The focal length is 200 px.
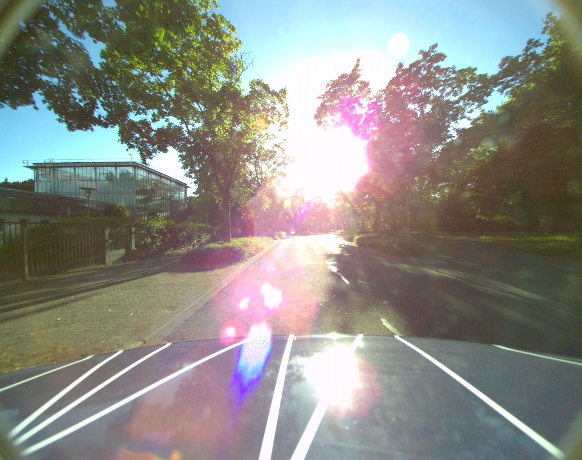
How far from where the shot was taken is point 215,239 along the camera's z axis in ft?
66.2

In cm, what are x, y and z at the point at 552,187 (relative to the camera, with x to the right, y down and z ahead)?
(1435, -244, 1127)

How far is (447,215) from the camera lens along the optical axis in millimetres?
44334

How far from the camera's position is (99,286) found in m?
5.93

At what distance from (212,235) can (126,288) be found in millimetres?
14104

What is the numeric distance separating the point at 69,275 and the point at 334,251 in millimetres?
12641

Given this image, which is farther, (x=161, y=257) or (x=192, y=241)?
(x=192, y=241)

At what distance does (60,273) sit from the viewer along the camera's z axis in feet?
24.7

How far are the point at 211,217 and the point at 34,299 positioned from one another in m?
26.7

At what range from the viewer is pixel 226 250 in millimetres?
9349

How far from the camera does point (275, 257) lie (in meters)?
12.1

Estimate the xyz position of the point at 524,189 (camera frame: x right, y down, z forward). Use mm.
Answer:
(13769, -2527, 12118)

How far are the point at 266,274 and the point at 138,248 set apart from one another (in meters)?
7.39

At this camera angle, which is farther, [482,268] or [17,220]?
[17,220]

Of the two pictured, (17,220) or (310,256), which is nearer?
(310,256)

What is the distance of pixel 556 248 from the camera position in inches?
381

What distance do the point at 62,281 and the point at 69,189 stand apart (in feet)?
120

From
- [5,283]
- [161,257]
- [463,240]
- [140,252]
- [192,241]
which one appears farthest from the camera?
[463,240]

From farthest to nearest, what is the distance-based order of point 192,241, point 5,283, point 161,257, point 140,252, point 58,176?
1. point 58,176
2. point 192,241
3. point 161,257
4. point 140,252
5. point 5,283

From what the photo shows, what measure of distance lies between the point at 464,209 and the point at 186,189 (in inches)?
2147

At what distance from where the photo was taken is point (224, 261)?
8.86 metres

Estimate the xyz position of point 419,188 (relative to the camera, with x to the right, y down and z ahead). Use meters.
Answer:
(15.66, -5.42, 25.10)

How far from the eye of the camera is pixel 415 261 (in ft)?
30.6
